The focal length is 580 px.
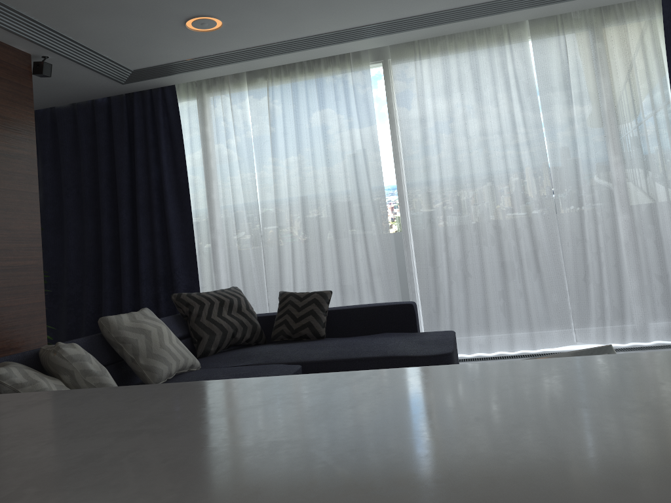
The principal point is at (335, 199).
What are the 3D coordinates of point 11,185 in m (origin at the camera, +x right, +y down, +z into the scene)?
(-2.14, -0.10, 3.82)

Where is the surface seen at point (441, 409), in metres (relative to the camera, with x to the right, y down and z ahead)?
(0.07, 0.14, 0.39)

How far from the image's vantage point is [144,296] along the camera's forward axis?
16.6 ft

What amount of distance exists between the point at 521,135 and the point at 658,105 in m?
1.01

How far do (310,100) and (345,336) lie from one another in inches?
81.1

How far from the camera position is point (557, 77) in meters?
4.54

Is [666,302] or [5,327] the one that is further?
[666,302]

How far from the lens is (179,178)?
202 inches

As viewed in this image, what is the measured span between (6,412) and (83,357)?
203 centimetres

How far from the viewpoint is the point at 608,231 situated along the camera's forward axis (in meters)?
4.36

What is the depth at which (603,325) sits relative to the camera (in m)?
4.30

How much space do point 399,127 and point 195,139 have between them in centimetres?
185

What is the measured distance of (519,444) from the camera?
1.02ft

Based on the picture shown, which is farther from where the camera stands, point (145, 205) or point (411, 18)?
point (145, 205)

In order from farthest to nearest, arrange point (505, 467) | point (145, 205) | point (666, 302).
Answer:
point (145, 205)
point (666, 302)
point (505, 467)

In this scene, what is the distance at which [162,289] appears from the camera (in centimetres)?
508

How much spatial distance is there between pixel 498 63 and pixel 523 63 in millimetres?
185

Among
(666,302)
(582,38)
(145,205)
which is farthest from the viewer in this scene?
(145,205)

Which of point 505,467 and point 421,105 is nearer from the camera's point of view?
point 505,467

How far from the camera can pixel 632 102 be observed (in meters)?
4.34

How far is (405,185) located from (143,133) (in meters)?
2.42

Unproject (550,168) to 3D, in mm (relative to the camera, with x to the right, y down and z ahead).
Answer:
(1662, -241, 4468)

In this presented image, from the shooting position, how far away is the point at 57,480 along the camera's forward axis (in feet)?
1.09
